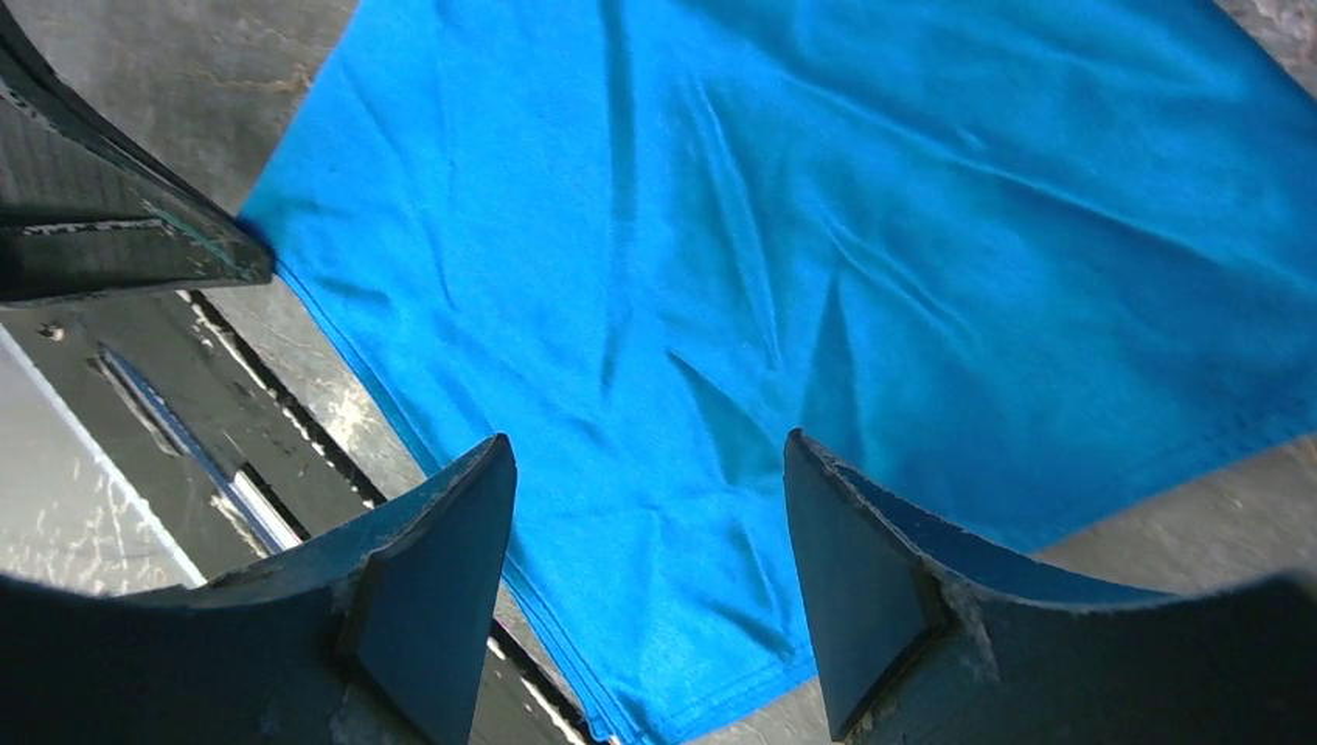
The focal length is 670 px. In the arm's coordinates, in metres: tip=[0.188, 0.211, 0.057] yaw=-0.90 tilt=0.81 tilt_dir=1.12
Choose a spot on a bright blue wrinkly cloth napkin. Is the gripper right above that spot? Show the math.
Bright blue wrinkly cloth napkin: at (665, 228)
Going straight down, the gripper lands at: (720, 407)
Offset right in the picture ≈ -0.016 m
Offset up in the picture ≈ 0.050 m
Picture right, in the arm's axes = (cos(yaw), sin(yaw)) = (cos(-0.90), sin(-0.90)) = (0.622, -0.783)
Picture up, in the arm's axes = (-sin(yaw), cos(yaw)) = (0.783, 0.622)
Move = offset right × picture right + offset up × picture up = -0.016 × (0.622, -0.783) + 0.050 × (0.783, 0.622) = (0.029, 0.044) m
Goal = tip + move = (0.188, 0.211) + (0.029, 0.044) = (0.217, 0.255) m
Length of the move = √(0.029² + 0.044²) = 0.053 m
Lined up (within 0.02 m)? 0.053 ≥ 0.02, so no
